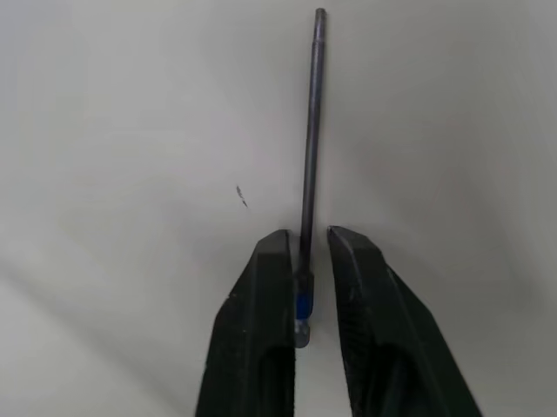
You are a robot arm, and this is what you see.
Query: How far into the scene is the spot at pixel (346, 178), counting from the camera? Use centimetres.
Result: 9.7
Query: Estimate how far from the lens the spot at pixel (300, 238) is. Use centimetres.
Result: 10.3
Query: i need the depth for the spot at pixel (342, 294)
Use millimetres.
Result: 80
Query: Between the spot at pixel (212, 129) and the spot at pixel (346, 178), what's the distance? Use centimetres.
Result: 4.0
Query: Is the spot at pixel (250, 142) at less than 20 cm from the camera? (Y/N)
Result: Y.
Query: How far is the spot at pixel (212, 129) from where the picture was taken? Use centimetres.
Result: 9.6
